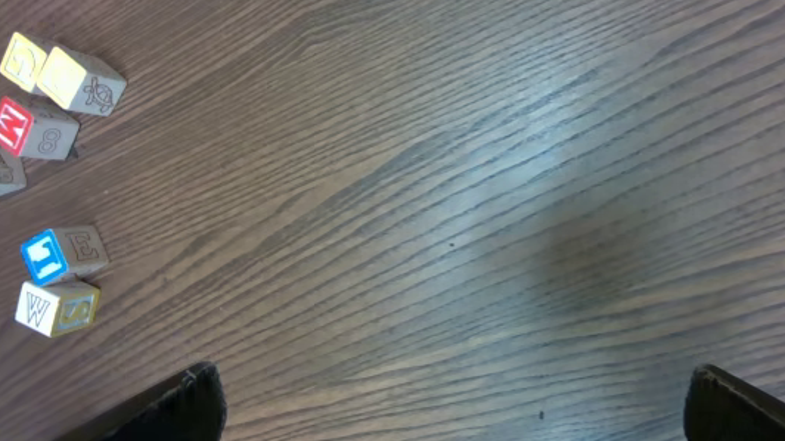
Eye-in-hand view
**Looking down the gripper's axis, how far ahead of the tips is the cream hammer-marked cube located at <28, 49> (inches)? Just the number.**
9.6

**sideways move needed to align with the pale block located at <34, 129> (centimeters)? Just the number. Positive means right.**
-27.3

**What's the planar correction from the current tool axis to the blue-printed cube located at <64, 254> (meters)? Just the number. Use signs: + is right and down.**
[-0.252, 0.079]

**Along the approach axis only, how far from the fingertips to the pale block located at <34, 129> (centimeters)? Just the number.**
23.0

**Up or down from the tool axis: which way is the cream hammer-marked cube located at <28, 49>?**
up

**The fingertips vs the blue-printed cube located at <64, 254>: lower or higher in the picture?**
lower

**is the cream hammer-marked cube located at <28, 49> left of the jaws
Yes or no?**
yes

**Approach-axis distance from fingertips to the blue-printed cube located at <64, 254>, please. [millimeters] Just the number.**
194

